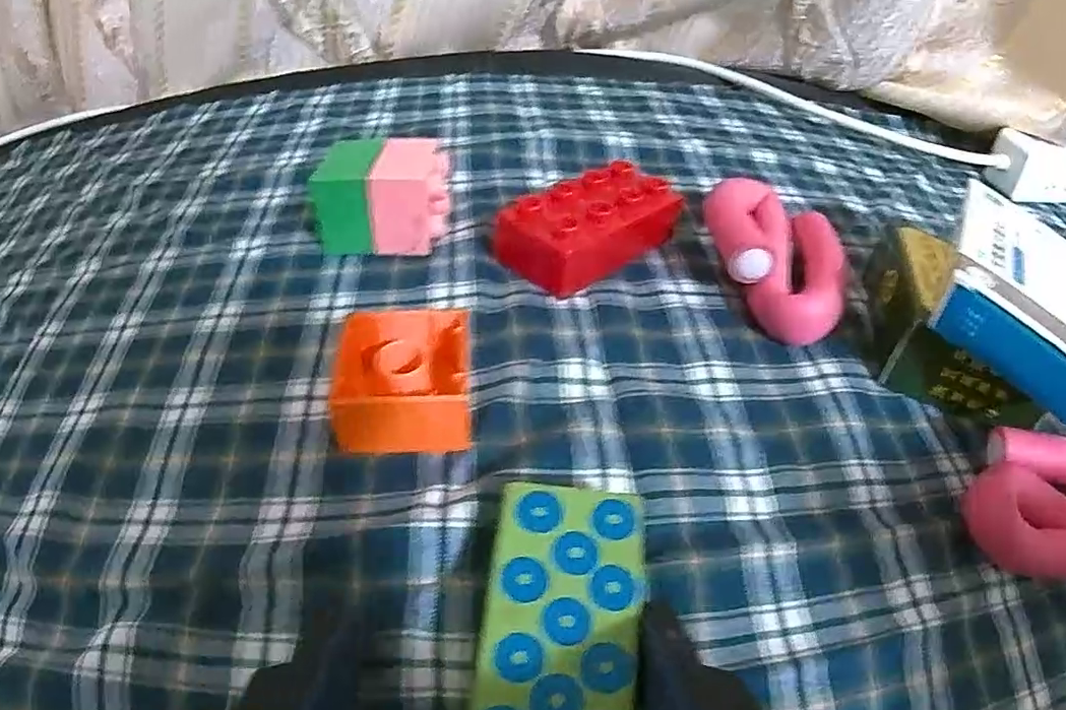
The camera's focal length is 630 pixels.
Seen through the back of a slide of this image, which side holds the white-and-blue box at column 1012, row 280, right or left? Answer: left
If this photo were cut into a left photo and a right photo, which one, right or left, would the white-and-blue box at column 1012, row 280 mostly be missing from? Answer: left
